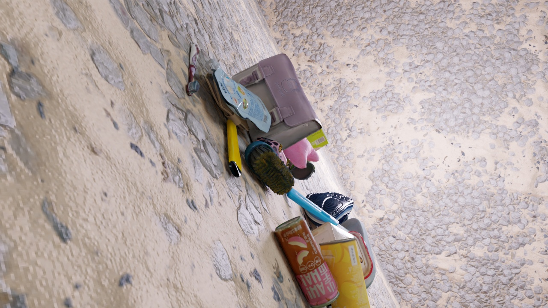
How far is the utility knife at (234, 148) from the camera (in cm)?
65.1
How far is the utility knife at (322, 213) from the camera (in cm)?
90.6
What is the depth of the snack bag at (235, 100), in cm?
71.4
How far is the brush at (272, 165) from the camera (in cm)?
74.2
